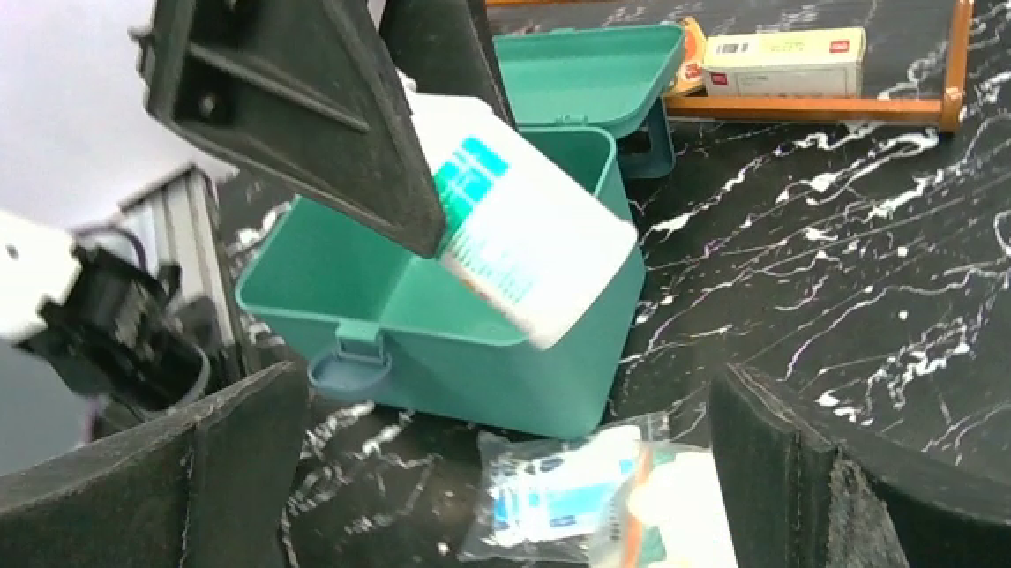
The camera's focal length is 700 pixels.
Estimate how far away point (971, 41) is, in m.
0.526
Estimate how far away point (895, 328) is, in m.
0.415
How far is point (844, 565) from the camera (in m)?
0.085
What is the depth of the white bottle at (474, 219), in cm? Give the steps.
Physical size: about 4.1 cm
Edges: (441, 260), (534, 148)
Apparent size = sqrt((534 - 441)^2 + (260 - 148)^2) = 146 px
Distance from the camera = focal length * physical size / apparent size = 700 * 4.1 / 146 = 19.7 cm
